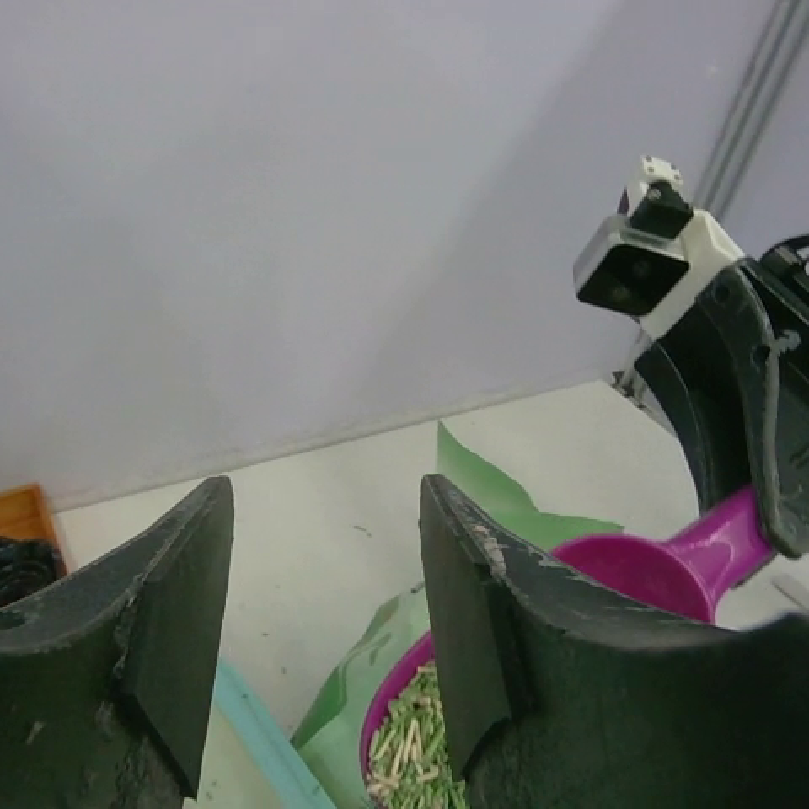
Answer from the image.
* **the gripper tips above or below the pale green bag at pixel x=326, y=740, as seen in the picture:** Above
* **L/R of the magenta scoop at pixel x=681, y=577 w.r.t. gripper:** Right
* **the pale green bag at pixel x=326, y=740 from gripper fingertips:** 37.1 centimetres
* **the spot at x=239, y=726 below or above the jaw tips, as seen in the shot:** Below
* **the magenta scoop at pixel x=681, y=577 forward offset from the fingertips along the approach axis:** 0.9 centimetres
